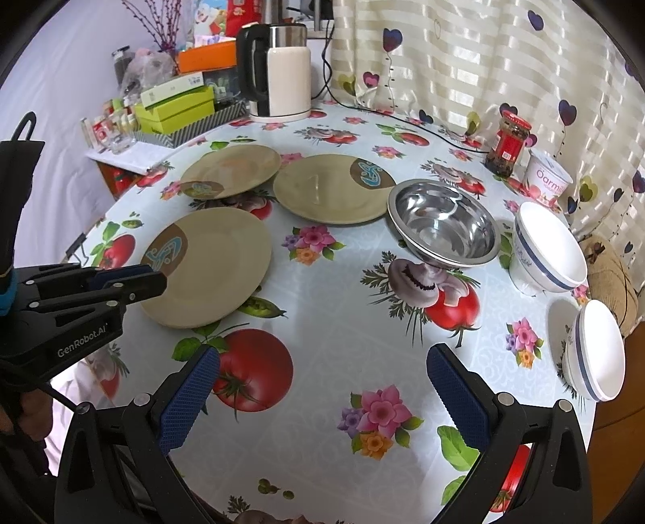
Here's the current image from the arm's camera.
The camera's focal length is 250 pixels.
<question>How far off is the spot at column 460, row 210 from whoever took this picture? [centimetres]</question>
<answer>24.4 cm.</answer>
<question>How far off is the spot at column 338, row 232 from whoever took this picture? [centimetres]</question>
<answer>26.0 cm.</answer>
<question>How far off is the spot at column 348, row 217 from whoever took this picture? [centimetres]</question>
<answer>25.3 cm.</answer>
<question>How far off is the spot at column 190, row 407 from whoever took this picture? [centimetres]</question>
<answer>7.3 cm.</answer>
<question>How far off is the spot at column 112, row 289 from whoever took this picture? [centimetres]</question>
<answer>11.0 cm.</answer>
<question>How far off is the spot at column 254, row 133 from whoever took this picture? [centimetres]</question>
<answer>42.8 cm.</answer>
